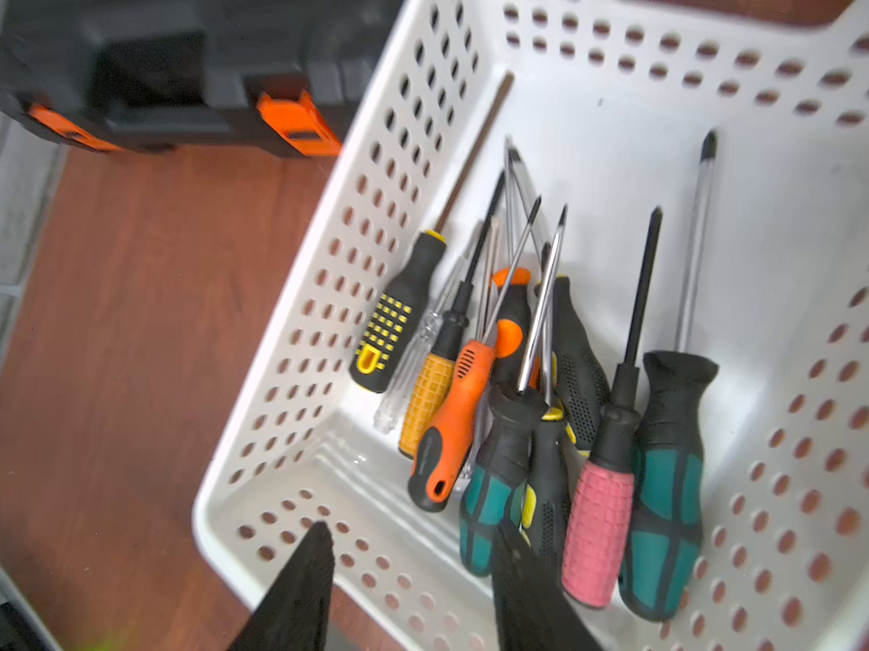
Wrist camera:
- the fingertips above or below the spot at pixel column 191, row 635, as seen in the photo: above
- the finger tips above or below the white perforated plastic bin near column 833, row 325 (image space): below
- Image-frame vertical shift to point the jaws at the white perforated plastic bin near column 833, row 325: up
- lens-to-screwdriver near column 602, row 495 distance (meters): 0.159
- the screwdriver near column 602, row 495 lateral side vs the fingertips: right
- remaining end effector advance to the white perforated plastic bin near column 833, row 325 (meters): 0.071
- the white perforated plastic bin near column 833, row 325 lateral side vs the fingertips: right
